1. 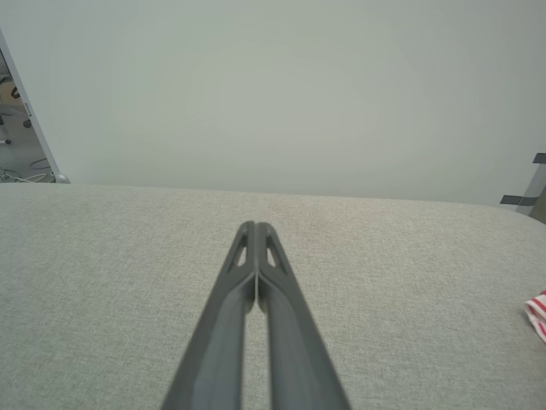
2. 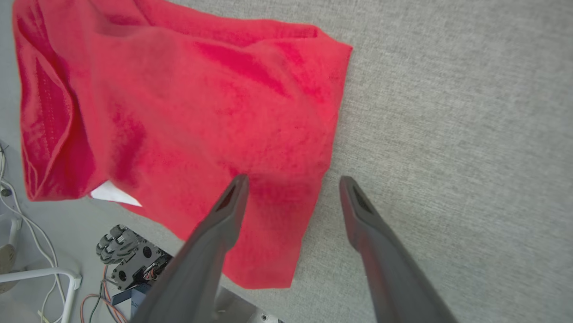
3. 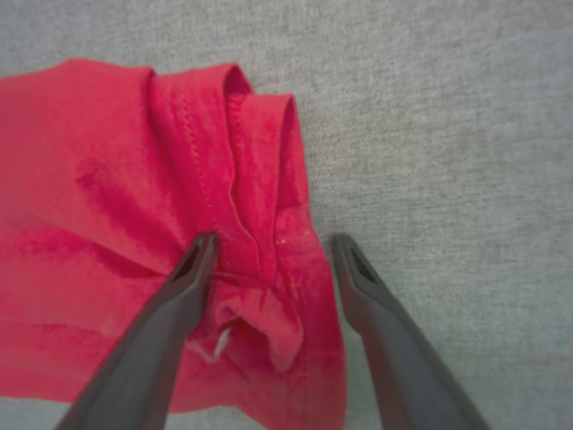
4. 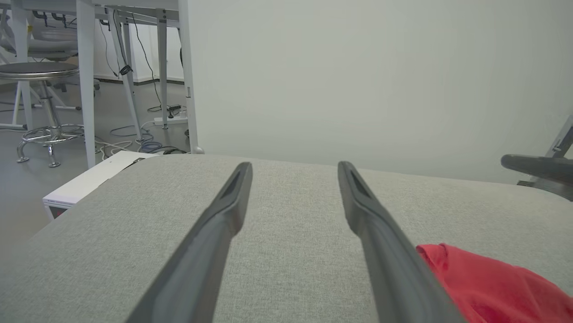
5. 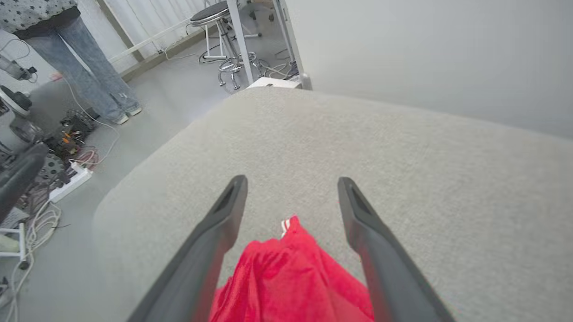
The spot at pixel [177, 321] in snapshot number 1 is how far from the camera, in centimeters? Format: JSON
{"estimate_cm": 23.7}
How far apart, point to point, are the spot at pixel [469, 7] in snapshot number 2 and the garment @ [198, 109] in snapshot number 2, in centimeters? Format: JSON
{"estimate_cm": 15.2}
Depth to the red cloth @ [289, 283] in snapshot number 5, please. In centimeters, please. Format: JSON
{"estimate_cm": 17.3}
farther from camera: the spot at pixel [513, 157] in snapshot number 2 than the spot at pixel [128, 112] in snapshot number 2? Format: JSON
{"estimate": false}
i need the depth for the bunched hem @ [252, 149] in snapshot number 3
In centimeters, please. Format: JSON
{"estimate_cm": 8.7}
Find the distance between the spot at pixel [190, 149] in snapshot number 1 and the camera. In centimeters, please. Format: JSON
{"estimate_cm": 66.3}
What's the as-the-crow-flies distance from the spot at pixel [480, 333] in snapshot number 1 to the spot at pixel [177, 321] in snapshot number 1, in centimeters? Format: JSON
{"estimate_cm": 25.6}
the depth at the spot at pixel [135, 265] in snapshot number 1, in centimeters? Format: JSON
{"estimate_cm": 29.1}
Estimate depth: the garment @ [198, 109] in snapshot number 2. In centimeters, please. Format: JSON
{"estimate_cm": 13.1}
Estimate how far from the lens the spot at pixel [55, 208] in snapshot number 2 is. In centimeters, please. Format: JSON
{"estimate_cm": 44.6}
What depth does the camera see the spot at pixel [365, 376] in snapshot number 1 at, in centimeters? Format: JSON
{"estimate_cm": 21.0}
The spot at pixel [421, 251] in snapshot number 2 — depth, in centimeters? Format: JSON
{"estimate_cm": 12.8}
